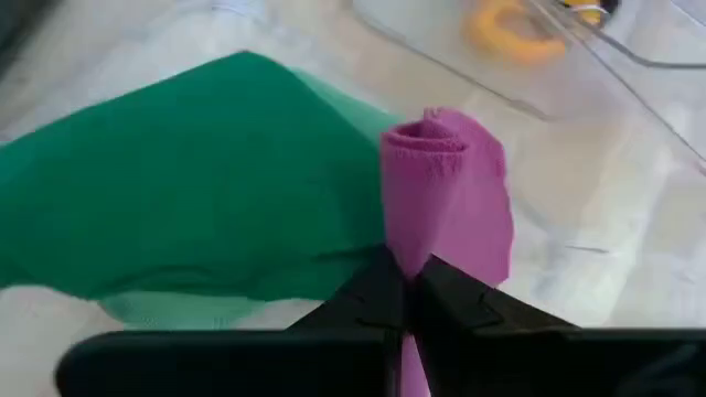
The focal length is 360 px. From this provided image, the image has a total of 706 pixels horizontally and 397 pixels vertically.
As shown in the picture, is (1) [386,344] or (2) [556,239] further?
(2) [556,239]

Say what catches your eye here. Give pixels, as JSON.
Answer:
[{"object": "green cloth", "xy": [199, 199]}]

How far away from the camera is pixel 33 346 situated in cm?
14.9

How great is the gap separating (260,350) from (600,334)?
0.03 metres

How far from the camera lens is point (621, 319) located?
0.22 metres

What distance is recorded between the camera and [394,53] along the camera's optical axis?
0.639 feet

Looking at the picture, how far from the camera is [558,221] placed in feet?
0.68

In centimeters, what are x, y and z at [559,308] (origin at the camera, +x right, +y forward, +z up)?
(11.8, 20.5, -6.1)

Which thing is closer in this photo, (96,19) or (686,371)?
(686,371)

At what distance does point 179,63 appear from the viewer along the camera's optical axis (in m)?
0.17

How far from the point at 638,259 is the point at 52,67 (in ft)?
1.11

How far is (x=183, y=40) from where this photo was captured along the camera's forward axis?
0.17 metres

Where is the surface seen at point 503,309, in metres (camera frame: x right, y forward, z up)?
(0.026, 0.063, -0.019)

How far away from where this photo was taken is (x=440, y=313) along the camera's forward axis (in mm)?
67

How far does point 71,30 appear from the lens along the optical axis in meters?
0.17

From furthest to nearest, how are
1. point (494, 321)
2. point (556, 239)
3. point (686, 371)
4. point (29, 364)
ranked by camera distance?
1. point (556, 239)
2. point (29, 364)
3. point (494, 321)
4. point (686, 371)

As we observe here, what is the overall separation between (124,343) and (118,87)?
6.91 inches

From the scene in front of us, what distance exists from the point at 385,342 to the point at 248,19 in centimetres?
19.2
